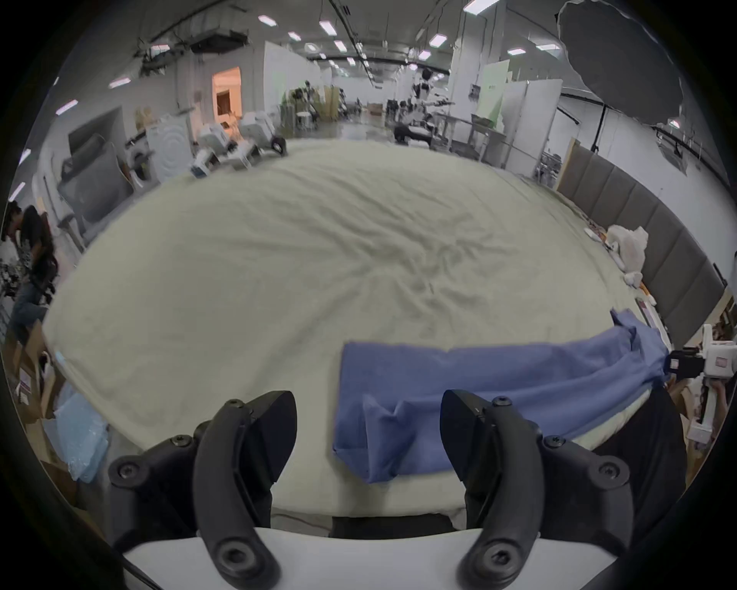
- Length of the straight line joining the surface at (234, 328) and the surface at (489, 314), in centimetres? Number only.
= 26.9
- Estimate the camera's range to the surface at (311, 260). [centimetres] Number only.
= 25.4
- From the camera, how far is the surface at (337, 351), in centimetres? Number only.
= 18.3
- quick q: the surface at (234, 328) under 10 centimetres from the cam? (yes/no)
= no
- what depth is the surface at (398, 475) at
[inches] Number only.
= 4.8
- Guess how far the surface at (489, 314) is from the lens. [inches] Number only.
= 8.7
